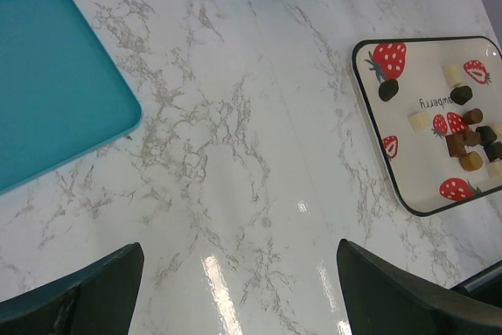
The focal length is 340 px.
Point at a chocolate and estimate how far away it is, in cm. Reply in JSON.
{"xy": [461, 94], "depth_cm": 55.0}
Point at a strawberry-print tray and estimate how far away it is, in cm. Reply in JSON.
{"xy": [430, 181], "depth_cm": 50.3}
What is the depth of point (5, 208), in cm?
30.4
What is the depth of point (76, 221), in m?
0.324
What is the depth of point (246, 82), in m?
0.422
